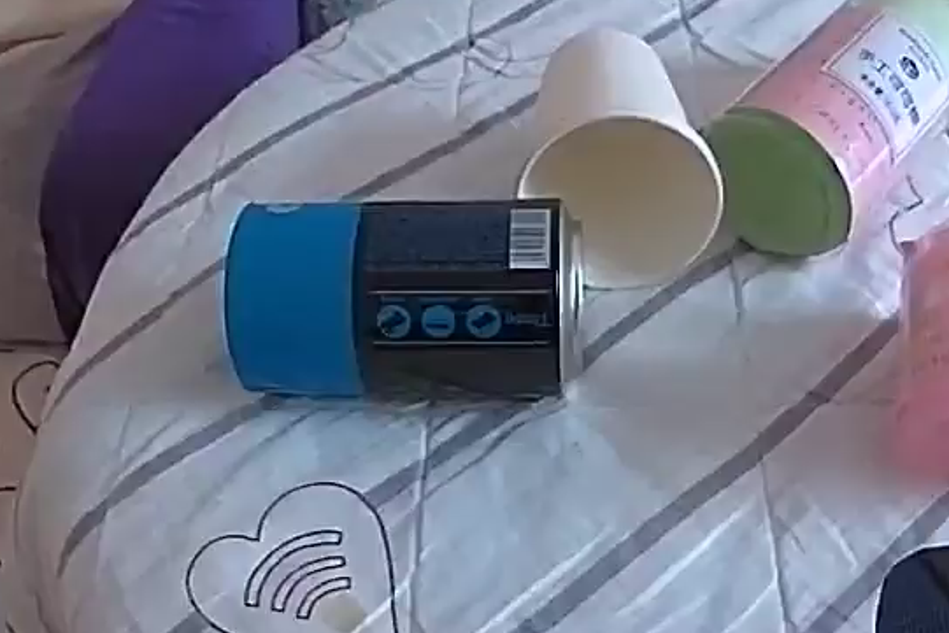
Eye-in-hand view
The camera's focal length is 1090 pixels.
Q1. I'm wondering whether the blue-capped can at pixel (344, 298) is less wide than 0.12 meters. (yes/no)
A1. yes

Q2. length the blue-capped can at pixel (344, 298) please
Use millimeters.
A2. 113 millimeters

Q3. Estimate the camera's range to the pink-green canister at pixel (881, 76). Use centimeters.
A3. 37.4 centimeters

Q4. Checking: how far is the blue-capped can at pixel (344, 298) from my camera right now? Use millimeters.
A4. 340 millimeters

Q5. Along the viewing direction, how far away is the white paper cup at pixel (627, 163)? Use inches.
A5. 14.7 inches

